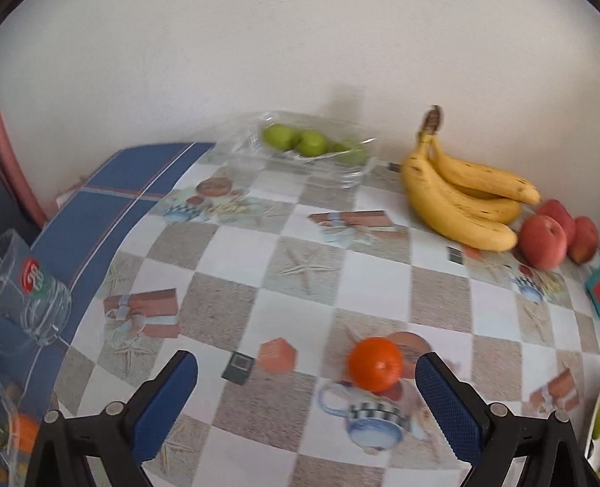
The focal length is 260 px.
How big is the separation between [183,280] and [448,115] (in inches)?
15.16

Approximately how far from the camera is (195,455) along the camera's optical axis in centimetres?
13.1

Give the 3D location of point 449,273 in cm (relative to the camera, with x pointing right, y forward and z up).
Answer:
(15.0, 23.2, -2.6)

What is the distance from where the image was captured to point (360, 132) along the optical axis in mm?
333

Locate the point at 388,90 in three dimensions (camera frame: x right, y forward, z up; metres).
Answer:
(0.117, 0.300, 0.213)

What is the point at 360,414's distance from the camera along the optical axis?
155mm

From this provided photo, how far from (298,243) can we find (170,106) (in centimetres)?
36.7

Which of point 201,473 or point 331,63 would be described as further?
point 331,63

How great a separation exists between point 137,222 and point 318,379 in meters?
0.282

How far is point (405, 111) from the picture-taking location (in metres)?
0.312

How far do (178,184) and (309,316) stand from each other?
26.4 centimetres

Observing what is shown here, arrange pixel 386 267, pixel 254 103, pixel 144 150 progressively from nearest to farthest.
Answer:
pixel 386 267 < pixel 254 103 < pixel 144 150

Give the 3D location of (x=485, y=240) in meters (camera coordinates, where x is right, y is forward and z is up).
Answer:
(0.205, 0.239, 0.010)

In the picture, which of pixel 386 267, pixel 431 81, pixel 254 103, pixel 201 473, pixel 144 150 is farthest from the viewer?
pixel 144 150

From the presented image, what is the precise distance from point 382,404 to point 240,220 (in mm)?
222

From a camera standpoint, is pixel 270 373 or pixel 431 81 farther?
pixel 431 81

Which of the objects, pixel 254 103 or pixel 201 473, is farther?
pixel 254 103

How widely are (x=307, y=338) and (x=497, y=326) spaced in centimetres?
18.6

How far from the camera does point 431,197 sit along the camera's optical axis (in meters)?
0.256

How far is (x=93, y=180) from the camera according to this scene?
0.380 m

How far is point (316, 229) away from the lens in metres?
0.269

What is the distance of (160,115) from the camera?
15.85 inches

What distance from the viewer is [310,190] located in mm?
320
